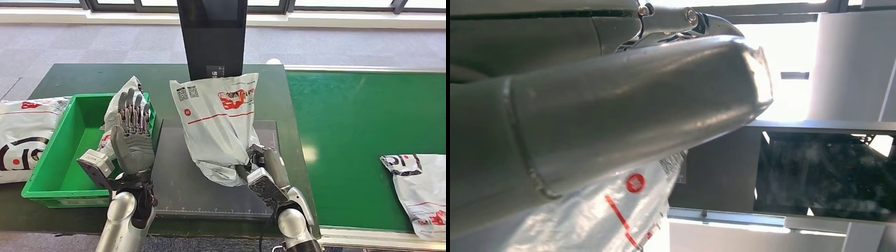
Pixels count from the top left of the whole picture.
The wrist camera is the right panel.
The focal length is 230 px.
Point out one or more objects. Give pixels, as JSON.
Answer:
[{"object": "parcel", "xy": [608, 215]}]

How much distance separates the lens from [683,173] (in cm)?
35.8

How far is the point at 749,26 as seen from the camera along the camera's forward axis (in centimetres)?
227.1
